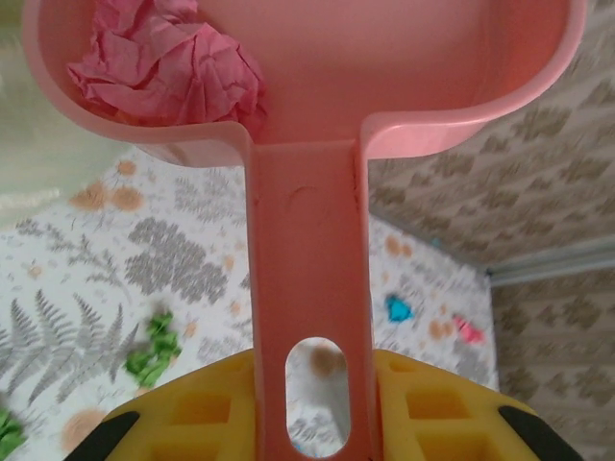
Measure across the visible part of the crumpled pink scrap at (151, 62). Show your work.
Real size: about 4.9 cm
Endpoints: (81, 61), (257, 65)
Size in pixels = sqrt((257 - 81)^2 + (65 - 61)^2) = 176 px
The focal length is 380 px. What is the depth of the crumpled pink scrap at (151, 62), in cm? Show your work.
Distance from the camera = focal length * real size / size in pixels = 380 * 4.9 / 176 = 10.6 cm
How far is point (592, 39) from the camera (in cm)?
39.1
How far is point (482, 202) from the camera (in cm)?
68.6
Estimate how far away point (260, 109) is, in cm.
11.4
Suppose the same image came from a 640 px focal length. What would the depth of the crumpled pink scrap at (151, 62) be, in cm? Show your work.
Distance from the camera = focal length * real size / size in pixels = 640 * 4.9 / 176 = 17.8 cm
